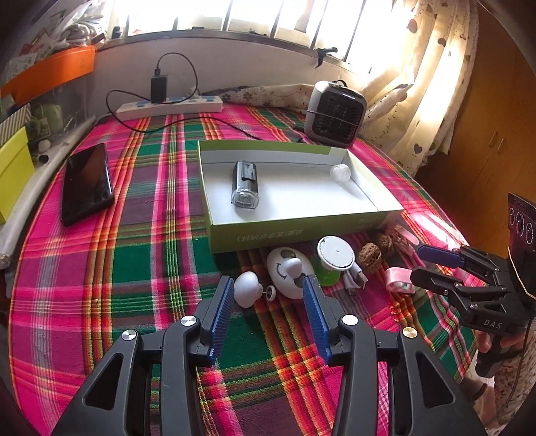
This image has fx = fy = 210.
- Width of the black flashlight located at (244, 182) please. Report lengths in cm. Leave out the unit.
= 2.7
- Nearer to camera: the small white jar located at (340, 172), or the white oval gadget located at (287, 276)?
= white oval gadget
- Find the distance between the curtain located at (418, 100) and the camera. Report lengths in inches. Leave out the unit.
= 21.3
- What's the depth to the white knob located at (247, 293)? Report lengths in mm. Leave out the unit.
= 134
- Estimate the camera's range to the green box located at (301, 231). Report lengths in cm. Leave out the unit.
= 18.4
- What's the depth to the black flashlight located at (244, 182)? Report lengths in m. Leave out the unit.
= 0.208
